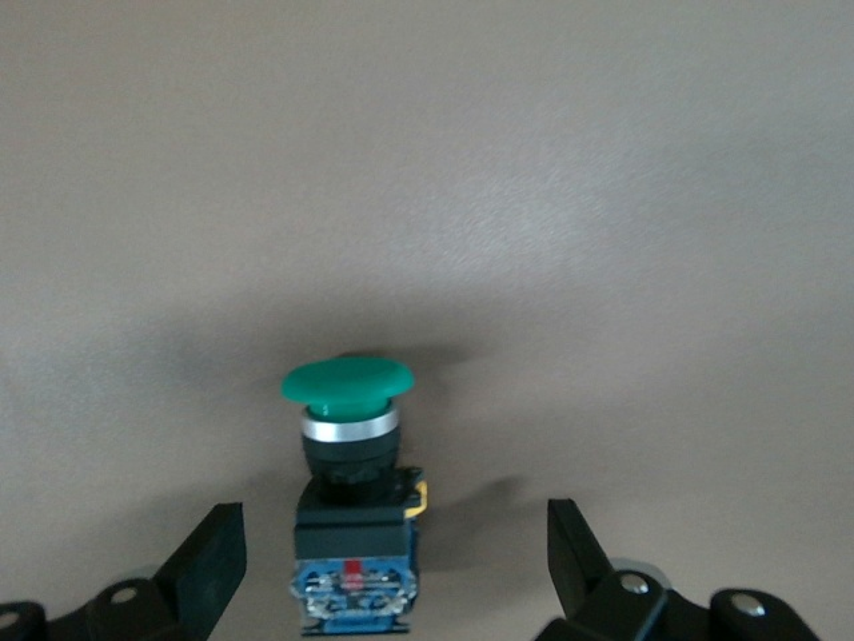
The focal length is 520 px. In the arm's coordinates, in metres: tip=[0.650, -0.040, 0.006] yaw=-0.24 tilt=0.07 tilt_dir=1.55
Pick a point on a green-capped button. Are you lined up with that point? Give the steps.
Green-capped button: at (348, 387)
Where the gripper would land: (396, 510)
Offset right in the image: about -0.012 m
Offset up in the image: about 0.041 m
Image right, in the arm's axes = (cos(yaw), sin(yaw)) = (cos(-0.24), sin(-0.24)) = (0.971, -0.238)
Image up, in the arm's axes = (-sin(yaw), cos(yaw)) = (0.238, 0.971)
Move = offset right * image right + offset up * image up = -0.012 * (0.971, -0.238) + 0.041 * (0.238, 0.971) = (-0.002, 0.043) m
New position = tip + move = (0.650, -0.040) + (-0.002, 0.043) = (0.648, 0.003) m
Distance to move = sqrt((-0.002)^2 + 0.043^2) = 0.043 m
Lined up (within 0.02 m)? 0.043 >= 0.02, so no
